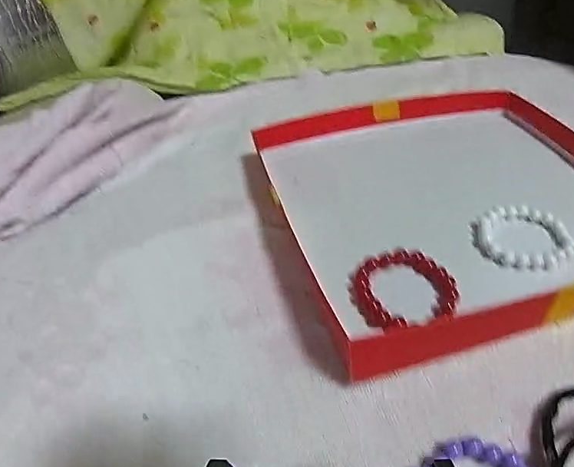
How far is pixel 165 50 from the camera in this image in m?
0.758

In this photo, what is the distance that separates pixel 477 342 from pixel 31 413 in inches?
10.22

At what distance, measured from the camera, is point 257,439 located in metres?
0.208

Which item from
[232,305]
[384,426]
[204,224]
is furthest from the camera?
[204,224]

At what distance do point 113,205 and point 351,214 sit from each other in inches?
9.46

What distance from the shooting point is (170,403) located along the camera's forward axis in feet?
0.766

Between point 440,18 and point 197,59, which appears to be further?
point 440,18

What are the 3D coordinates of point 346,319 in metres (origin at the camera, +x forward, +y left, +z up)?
(0.248, -0.032, -0.046)

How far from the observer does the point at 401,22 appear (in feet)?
2.458

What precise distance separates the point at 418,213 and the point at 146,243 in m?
0.201

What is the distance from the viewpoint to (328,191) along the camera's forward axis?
1.164ft

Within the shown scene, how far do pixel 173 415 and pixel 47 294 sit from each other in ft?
0.566

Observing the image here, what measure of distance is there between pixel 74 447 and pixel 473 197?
0.308 meters

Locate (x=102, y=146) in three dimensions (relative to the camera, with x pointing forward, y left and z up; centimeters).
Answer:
(51.3, 21.1, 10.9)

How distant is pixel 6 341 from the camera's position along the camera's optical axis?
299 mm

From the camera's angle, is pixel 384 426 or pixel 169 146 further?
pixel 169 146

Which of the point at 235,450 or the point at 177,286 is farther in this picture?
the point at 177,286

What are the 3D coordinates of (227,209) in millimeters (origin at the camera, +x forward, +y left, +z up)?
(371, 47, 20)

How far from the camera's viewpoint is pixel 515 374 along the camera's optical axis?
20.7cm

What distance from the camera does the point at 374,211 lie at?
32.5 cm

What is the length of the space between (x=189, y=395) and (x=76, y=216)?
28.6cm

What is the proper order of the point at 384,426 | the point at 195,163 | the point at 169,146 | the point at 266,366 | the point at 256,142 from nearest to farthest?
the point at 384,426, the point at 266,366, the point at 256,142, the point at 195,163, the point at 169,146

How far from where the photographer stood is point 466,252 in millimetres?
278
